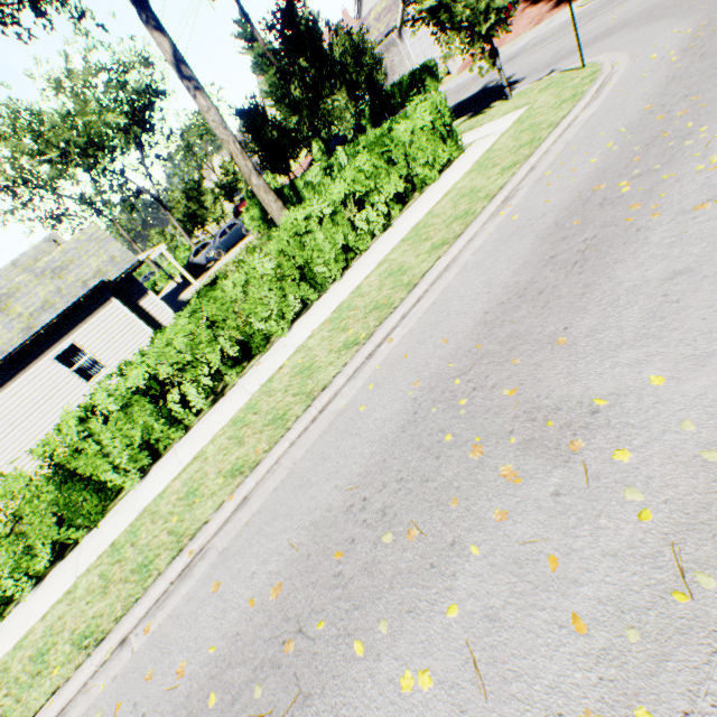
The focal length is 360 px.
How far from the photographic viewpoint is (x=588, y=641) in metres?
2.11

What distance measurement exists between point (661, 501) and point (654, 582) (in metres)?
0.52

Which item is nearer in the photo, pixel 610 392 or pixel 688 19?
pixel 610 392

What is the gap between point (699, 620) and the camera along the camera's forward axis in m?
1.93

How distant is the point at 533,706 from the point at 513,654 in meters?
0.24

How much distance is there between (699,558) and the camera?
82.4 inches

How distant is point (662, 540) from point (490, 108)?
568 inches

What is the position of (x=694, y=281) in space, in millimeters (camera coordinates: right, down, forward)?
(3162, -723, 3379)

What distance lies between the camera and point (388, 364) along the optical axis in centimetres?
530

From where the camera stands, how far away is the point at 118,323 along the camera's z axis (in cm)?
1425

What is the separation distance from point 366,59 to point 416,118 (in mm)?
21180

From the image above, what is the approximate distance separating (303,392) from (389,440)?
85.6 inches

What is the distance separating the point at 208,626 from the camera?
3.78 metres

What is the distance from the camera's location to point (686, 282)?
3418mm

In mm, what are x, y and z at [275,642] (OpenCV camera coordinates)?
(-752, 2559, 3230)

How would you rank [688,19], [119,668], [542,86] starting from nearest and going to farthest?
[119,668]
[688,19]
[542,86]

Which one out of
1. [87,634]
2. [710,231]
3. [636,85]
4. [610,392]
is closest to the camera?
[610,392]

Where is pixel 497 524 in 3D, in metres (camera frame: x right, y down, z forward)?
(1.11, 1.32, 2.85)

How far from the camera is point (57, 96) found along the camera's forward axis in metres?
36.3

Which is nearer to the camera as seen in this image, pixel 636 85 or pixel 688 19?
pixel 636 85

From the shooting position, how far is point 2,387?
12680mm

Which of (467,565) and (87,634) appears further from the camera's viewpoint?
(87,634)

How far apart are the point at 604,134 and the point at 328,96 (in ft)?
45.8
